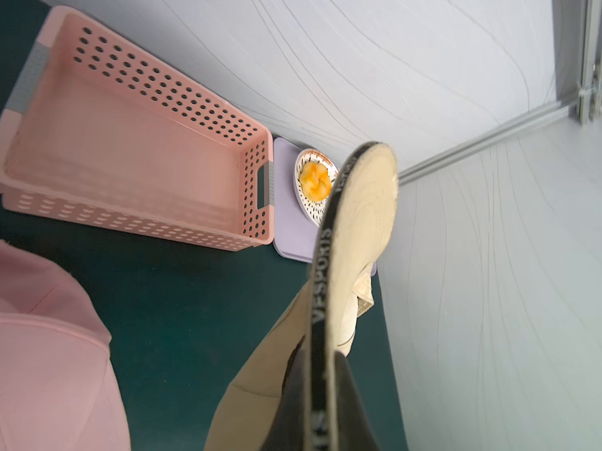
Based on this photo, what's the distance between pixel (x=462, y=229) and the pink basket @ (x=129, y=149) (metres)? 0.753m
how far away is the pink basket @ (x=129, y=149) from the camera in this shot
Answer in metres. 0.386m
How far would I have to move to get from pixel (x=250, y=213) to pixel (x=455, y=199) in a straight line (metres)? 0.589m
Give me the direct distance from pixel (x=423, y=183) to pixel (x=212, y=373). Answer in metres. 0.725m
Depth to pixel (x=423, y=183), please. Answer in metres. 0.805m
